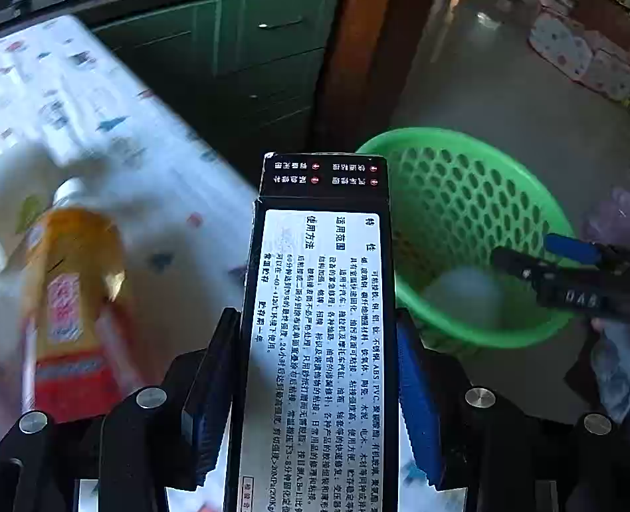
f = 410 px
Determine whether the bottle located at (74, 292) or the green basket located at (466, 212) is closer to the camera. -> the bottle
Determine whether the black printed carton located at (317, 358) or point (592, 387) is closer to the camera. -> the black printed carton located at (317, 358)
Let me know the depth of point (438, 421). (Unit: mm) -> about 70 mm
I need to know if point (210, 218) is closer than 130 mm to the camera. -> no
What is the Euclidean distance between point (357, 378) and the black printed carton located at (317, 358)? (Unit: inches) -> about 0.5 in
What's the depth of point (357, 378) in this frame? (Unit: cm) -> about 10.1 cm
